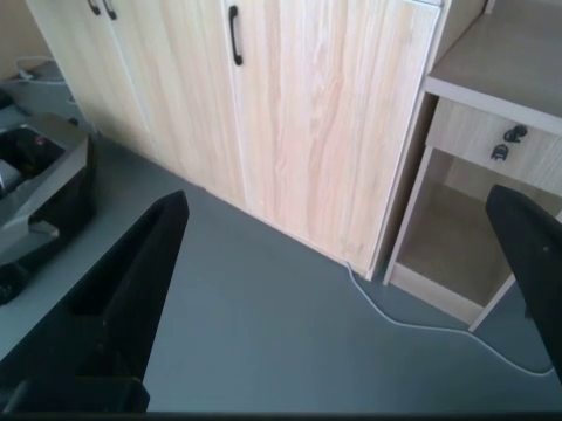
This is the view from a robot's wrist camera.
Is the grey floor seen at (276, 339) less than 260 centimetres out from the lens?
yes

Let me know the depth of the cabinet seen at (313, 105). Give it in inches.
32.1

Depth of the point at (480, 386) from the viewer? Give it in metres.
0.949

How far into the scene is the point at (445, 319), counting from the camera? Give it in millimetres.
1058

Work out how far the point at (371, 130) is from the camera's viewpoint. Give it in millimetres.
772

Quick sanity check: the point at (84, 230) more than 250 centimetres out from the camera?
no

